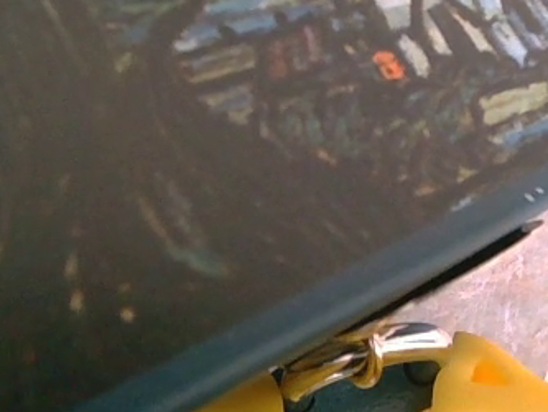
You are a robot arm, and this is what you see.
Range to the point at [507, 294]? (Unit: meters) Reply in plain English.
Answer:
Estimated at 0.47 m.
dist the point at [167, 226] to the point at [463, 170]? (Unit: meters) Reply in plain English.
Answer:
About 0.03 m, straight-line.
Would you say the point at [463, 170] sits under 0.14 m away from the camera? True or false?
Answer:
True.
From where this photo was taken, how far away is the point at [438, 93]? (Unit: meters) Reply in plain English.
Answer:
0.07 m.
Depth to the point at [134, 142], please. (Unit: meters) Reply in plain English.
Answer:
I'd say 0.06 m.
